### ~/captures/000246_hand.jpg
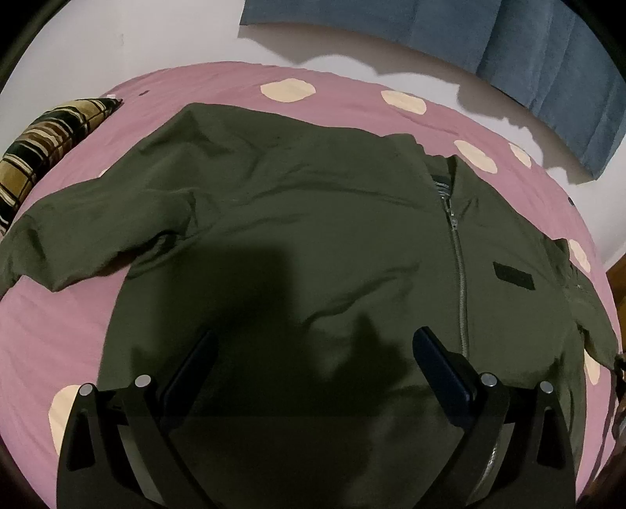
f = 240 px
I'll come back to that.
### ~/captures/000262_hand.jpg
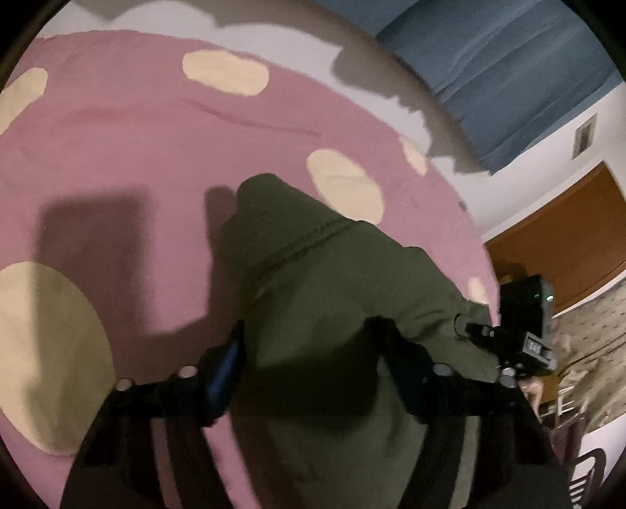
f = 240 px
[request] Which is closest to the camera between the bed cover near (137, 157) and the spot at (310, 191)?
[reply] The bed cover near (137, 157).
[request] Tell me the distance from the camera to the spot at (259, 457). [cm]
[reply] About 9.1cm.
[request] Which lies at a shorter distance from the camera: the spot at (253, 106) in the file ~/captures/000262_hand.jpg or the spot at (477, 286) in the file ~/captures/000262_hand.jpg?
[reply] The spot at (253, 106) in the file ~/captures/000262_hand.jpg.
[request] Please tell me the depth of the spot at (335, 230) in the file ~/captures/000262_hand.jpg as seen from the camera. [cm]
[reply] About 11.4cm.
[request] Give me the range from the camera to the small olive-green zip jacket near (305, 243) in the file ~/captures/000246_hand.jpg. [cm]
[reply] About 18.1cm.
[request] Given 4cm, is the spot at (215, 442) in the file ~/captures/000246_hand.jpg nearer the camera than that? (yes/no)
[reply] No.
